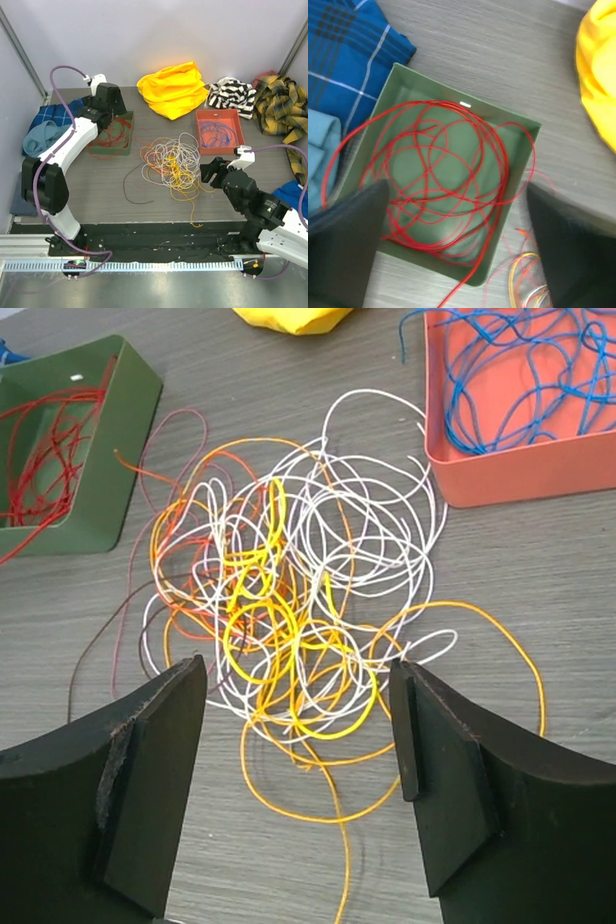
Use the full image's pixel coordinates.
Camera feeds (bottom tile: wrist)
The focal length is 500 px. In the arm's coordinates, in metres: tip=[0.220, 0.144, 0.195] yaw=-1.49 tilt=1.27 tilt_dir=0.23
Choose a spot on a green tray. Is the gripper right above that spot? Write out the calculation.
Green tray: at (114, 462)
Going straight down, the gripper lands at: (431, 742)
Error right in the image ≈ -0.263 m
Error up in the image ≈ 0.259 m
Image right, in the arm's axes = (cos(yaw), sin(yaw)) = (cos(-1.49), sin(-1.49)) = (0.081, -0.997)
Image up, in the arm's axes = (-sin(yaw), cos(yaw)) = (0.997, 0.081)
Move = error right × image right + error up × image up = -0.263 × (0.081, -0.997) + 0.259 × (0.997, 0.081) = (0.237, 0.283) m
New position = tip + move = (0.220, 0.144) + (0.237, 0.283) = (0.457, 0.427) m
Distance to move = √(0.237² + 0.283²) = 0.369 m
Lined up (within 0.02 m)? 0.369 ≥ 0.02, so no
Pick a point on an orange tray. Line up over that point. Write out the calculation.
Orange tray: at (562, 449)
Going straight down, the gripper lands at: (431, 742)
Error right in the image ≈ 0.095 m
Error up in the image ≈ 0.147 m
Image right, in the arm's axes = (cos(yaw), sin(yaw)) = (cos(-1.49), sin(-1.49)) = (0.081, -0.997)
Image up, in the arm's axes = (-sin(yaw), cos(yaw)) = (0.997, 0.081)
Move = error right × image right + error up × image up = 0.095 × (0.081, -0.997) + 0.147 × (0.997, 0.081) = (0.154, -0.083) m
New position = tip + move = (0.220, 0.144) + (0.154, -0.083) = (0.374, 0.061) m
Distance to move = √(0.154² + (-0.083)²) = 0.175 m
Lined up to begin with (within 0.02 m)? 0.175 ≥ 0.02, so no
